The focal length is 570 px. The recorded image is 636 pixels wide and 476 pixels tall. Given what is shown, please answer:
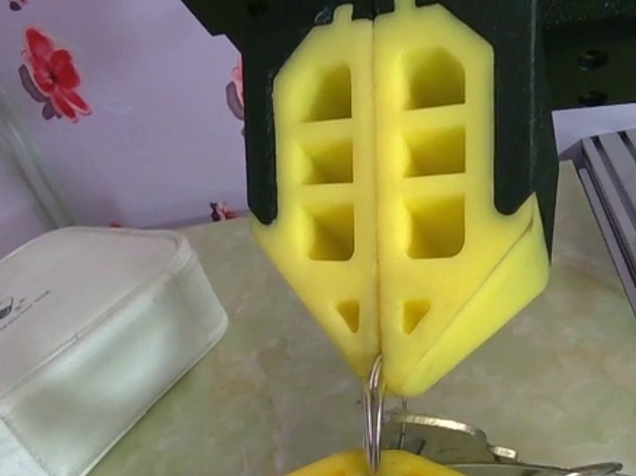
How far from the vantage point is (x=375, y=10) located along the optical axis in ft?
0.32

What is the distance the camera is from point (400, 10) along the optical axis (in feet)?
0.30

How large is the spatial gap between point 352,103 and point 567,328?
0.35 metres

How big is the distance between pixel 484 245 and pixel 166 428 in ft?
1.32

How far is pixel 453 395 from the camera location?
374 mm

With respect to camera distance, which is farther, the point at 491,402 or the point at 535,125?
the point at 491,402

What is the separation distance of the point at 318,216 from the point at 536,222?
0.122ft

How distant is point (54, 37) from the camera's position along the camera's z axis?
2.436 feet

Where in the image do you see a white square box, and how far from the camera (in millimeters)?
(34, 354), 407 millimeters

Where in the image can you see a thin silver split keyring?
(372, 409)

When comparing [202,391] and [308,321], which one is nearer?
[202,391]

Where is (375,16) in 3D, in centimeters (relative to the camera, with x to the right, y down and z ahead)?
(1.0, -3.7, 9.7)

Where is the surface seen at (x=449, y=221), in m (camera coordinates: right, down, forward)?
(0.022, -0.003, 0.094)

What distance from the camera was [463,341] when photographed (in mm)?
95

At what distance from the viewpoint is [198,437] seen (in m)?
0.42

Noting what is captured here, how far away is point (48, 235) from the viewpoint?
60.8 centimetres

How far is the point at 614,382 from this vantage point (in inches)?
13.44

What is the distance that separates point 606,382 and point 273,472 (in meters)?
0.22
